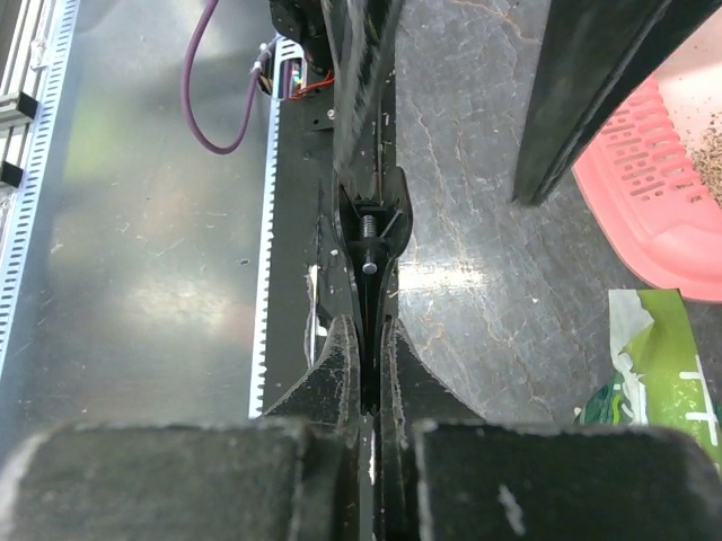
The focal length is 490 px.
| TCP to the torn green foil bag near (654, 393) along tool axis (cm) | 1.5 |
